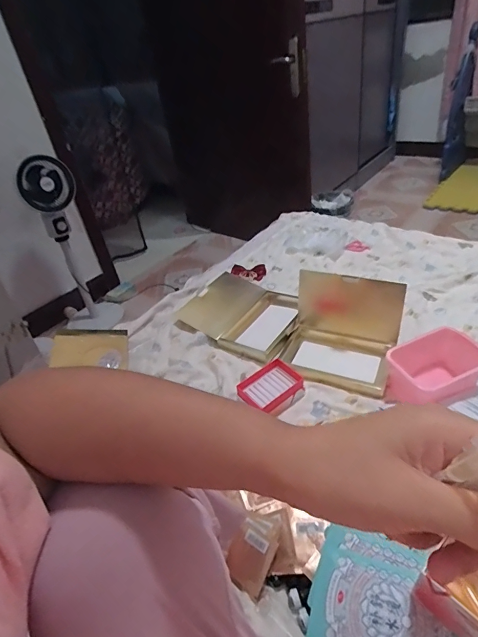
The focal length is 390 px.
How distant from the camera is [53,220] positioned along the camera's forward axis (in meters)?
1.40

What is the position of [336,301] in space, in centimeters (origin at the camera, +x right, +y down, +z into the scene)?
(21.3, -3.7, 85.1)

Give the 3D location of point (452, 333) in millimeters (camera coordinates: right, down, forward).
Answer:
(410, 28, 748)

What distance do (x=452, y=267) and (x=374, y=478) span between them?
1046mm

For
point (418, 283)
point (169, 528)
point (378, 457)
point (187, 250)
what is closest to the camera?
point (378, 457)

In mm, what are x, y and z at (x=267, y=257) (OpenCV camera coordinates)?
(87, -185, 1178)

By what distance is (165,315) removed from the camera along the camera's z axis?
0.99 m

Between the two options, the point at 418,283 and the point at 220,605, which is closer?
the point at 220,605

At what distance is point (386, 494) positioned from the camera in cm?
15.2

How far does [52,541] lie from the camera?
219 millimetres

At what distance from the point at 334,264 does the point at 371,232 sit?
0.21 meters

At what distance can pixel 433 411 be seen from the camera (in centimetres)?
16.2

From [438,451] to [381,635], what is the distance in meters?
0.43

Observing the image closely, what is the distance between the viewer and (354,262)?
113.7 centimetres

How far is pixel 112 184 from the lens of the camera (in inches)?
90.01

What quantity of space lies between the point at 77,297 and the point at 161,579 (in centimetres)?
175.6

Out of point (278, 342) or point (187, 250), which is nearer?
point (278, 342)

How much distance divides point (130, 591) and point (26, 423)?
111mm

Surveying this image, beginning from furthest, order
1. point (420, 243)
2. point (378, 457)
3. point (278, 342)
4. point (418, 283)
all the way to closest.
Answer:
1. point (420, 243)
2. point (418, 283)
3. point (278, 342)
4. point (378, 457)

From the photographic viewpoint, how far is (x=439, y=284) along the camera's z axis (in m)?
0.99

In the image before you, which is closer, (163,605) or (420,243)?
(163,605)

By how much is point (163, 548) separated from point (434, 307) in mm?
879

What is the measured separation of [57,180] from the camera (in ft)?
4.29
